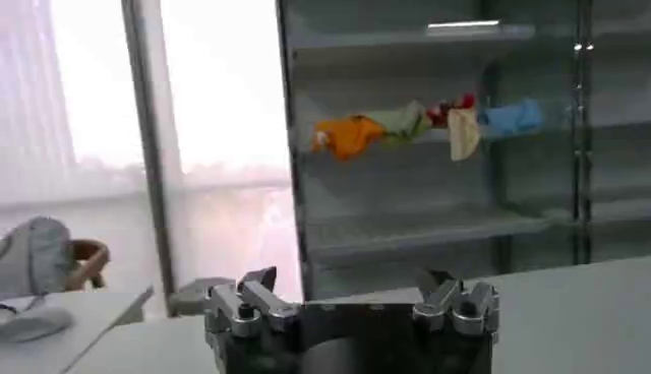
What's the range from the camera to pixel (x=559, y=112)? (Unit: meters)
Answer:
Approx. 1.15 m.
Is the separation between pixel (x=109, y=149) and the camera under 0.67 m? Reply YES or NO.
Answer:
NO.
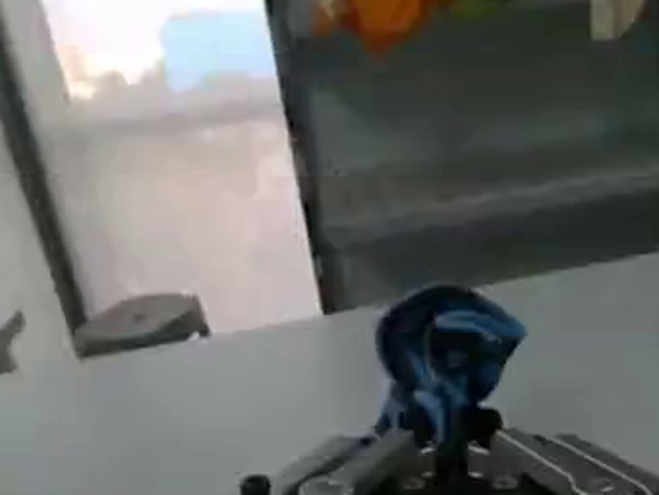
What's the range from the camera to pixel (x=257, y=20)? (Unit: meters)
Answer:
Approx. 1.58 m.
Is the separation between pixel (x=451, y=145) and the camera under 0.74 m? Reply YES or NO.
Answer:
NO.
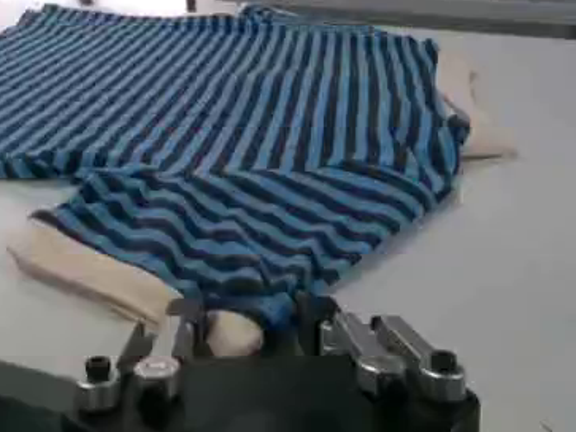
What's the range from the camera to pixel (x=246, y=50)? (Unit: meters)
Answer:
Approx. 0.55 m.
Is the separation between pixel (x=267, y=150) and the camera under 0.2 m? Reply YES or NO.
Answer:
NO.
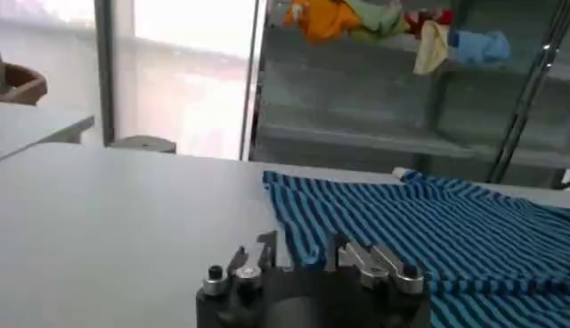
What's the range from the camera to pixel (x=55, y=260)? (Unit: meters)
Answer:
Approx. 0.23 m.
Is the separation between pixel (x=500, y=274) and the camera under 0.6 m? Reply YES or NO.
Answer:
YES.
